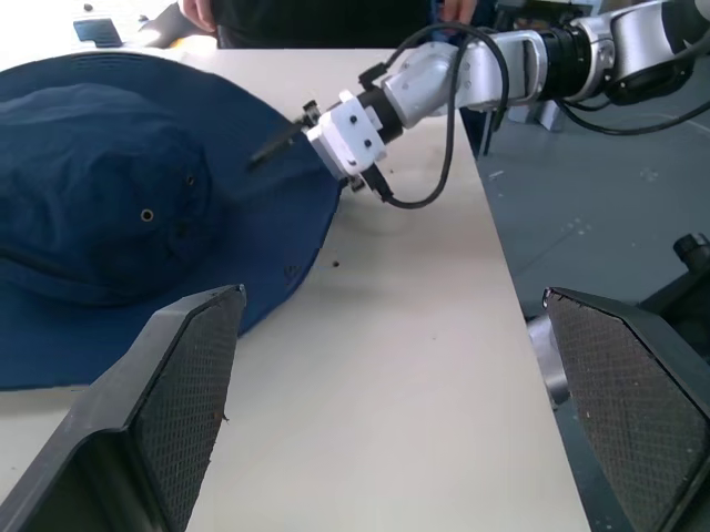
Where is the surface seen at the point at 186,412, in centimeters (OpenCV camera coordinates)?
(-2.7, 2.4, 7.2)

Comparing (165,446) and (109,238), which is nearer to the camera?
(165,446)

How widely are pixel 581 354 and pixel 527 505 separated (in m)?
0.196

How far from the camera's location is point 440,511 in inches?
9.27

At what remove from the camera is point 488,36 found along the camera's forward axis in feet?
1.076

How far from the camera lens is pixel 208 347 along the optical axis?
81 millimetres

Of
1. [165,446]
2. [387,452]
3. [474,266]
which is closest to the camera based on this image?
[165,446]

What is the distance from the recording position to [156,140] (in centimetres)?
29.6

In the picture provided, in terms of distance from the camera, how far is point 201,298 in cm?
8.5

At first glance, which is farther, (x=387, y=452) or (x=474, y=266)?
(x=474, y=266)

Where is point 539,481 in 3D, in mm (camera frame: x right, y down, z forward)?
(107, 122, 246)

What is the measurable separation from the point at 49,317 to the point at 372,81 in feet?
0.957

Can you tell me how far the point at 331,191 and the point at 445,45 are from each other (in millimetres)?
146

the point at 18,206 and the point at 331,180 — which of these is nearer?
the point at 18,206

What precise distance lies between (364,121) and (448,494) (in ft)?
0.819

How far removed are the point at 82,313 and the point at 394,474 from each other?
22.7 centimetres

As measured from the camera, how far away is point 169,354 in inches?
2.66

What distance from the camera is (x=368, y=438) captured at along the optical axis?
0.857 ft

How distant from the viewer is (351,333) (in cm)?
30.8

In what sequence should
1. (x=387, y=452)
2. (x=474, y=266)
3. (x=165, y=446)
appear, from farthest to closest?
(x=474, y=266), (x=387, y=452), (x=165, y=446)

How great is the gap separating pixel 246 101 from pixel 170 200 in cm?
19.0

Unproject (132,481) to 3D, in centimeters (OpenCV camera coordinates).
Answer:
(-3.1, 3.0, 6.0)

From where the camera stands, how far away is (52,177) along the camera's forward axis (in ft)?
0.844
